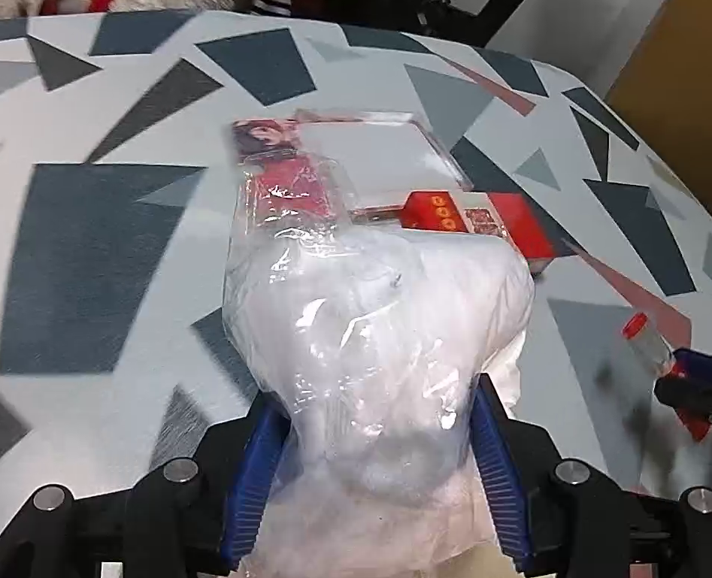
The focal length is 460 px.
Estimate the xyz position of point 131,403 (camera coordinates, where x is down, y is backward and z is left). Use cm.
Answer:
(5.1, -18.1, 9.7)

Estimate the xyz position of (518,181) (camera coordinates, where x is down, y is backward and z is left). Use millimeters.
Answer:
(-88, -357, -133)

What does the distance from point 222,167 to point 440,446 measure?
0.759 ft

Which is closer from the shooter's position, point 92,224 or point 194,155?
point 92,224

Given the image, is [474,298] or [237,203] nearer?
[474,298]

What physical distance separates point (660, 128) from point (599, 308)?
1.666ft

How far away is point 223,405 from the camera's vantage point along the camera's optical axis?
7.61 inches

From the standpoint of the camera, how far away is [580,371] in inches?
10.00

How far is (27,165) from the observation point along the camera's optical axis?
0.236 metres

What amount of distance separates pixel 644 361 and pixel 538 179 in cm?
20.5

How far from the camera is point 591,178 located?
15.77 inches

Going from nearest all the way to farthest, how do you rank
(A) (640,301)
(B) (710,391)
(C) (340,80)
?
(B) (710,391) < (A) (640,301) < (C) (340,80)

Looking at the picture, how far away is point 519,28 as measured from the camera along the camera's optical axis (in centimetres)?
106.0

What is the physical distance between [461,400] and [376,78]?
36.9 centimetres

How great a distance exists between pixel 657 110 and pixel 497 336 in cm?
69.1

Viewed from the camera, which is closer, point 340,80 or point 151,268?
point 151,268

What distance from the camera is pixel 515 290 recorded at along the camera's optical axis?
5.18 inches

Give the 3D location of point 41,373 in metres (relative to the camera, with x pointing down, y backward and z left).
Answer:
(0.041, -0.173, 0.143)

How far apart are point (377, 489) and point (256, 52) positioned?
39.5cm

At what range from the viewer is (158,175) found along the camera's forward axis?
10.29 inches

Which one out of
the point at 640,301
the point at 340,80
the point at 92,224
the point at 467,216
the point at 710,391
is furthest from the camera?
the point at 340,80

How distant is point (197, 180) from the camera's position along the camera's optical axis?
0.877 ft

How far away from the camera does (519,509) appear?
0.071m
